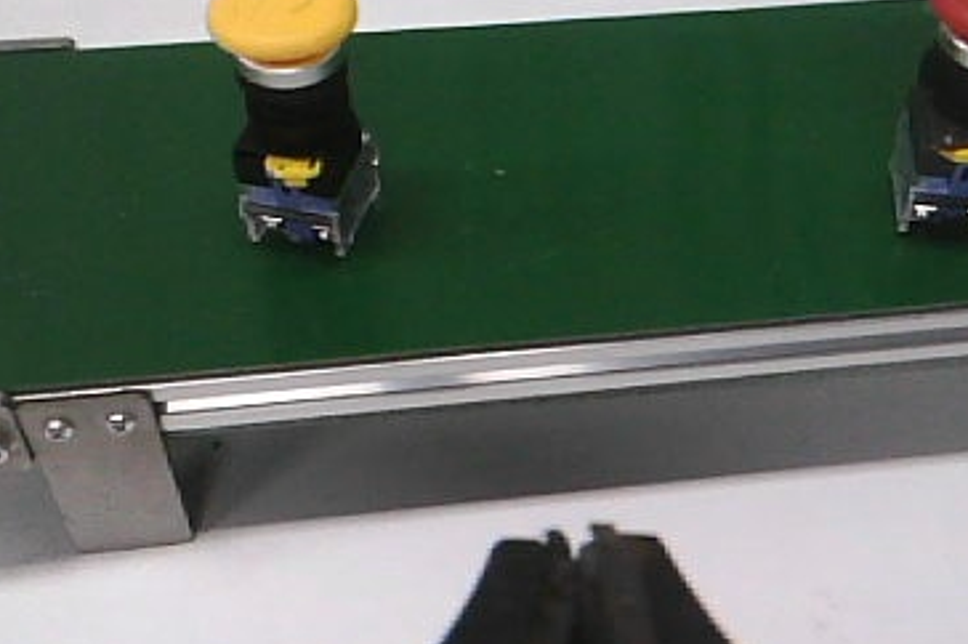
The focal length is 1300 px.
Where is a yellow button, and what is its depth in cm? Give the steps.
Position in the image: (280, 17)
Endpoints: (208, 14), (355, 14)
Size in pixels = 355 - 208 = 147 px
Physical size ≈ 3.6 cm
Distance from the camera = focal length * physical size / size in pixels = 1300 * 3.6 / 147 = 31.8 cm
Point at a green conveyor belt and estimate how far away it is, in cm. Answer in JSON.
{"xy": [14, 222], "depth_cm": 37.7}
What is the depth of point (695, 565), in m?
0.386
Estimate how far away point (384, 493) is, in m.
0.399
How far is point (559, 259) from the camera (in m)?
0.371
